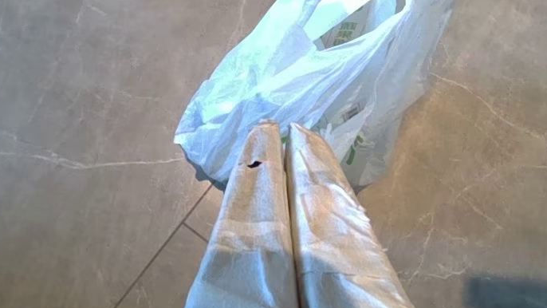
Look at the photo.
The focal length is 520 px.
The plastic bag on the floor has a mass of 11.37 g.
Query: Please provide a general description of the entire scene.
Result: The photo looks down at a brownish-grey floor with pale, marble-like veining and dark seam lines. A crumpled, whitish plastic bag with some green markings lies on it. Two long gripper fingers wrapped in beige, tape-like material extend from the bottom edge towards the bag.
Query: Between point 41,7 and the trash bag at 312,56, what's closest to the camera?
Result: the trash bag at 312,56
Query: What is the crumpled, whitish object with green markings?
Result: It is a plastic bag.
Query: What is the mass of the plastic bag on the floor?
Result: The plastic bag has a mass of 11.37 g.
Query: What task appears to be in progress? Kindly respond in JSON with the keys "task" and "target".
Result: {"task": "reaching for or handling an object on the floor", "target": "plastic bag"}
